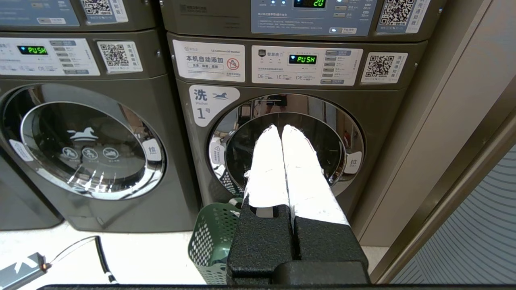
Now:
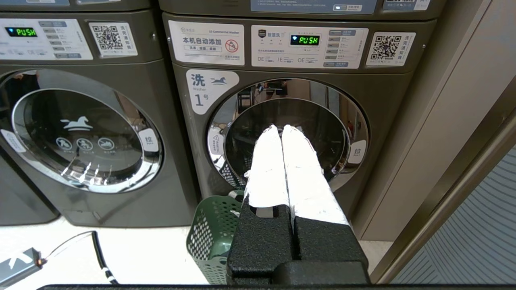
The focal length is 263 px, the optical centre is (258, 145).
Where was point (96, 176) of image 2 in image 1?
[101, 183]
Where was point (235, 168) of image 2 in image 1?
[235, 176]
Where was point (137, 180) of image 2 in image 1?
[139, 187]
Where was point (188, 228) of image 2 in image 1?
[189, 233]
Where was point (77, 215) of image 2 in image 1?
[81, 220]
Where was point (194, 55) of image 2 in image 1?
[197, 72]
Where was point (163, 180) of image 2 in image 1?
[165, 185]
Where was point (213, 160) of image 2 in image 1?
[214, 168]
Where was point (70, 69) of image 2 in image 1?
[78, 83]
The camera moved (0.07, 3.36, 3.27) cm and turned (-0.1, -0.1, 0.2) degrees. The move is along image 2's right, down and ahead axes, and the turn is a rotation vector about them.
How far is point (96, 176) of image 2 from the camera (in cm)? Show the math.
In image 1: (101, 183)
Lens distortion: small
Without the rotation = (101, 183) rotated by (0.1, 0.1, -0.2) degrees = (102, 183)
Shift in y = 183 - 176 = 7 px, too small to triangulate
Depth by eye ≈ 102.3 cm
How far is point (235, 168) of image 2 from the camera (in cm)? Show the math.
In image 1: (235, 176)
Lens distortion: small
Without the rotation = (235, 176) rotated by (0.1, 0.1, -0.2) degrees = (236, 176)
Shift in y = 176 - 168 = 8 px, too small to triangulate
Depth by eye ≈ 94.3 cm
